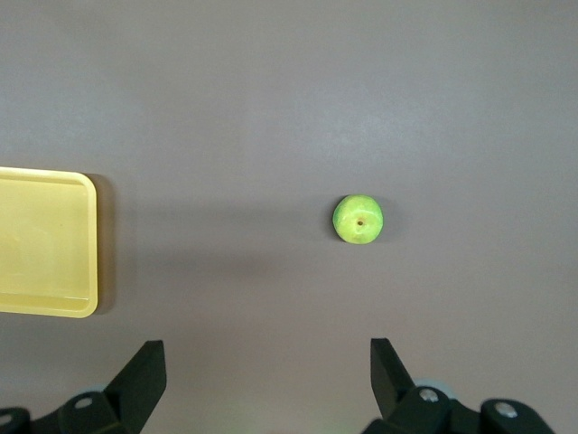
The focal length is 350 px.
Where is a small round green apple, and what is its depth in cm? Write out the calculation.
Pixel: (358, 216)
Endpoints: (332, 219), (383, 219)
Size in pixels = 383 - 332 = 51 px
True size: about 8.0 cm
Distance = focal length * true size / size in pixels = 350 * 8.0 / 51 = 54.9 cm
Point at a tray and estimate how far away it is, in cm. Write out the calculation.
Pixel: (49, 261)
Endpoints: (48, 171), (48, 315)
Size in pixels = 315 - 171 = 144 px
True size: about 26.1 cm
Distance = focal length * true size / size in pixels = 350 * 26.1 / 144 = 63.4 cm
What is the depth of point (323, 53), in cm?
57.1
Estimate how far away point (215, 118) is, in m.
0.595
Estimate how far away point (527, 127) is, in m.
0.575
